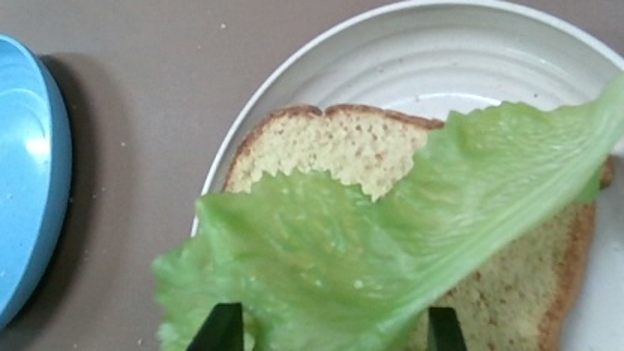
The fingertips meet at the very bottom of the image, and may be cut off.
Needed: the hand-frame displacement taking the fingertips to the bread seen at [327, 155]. 7 mm left / 42 mm up / 63 mm forward
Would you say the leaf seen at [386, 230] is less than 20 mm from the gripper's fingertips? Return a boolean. false
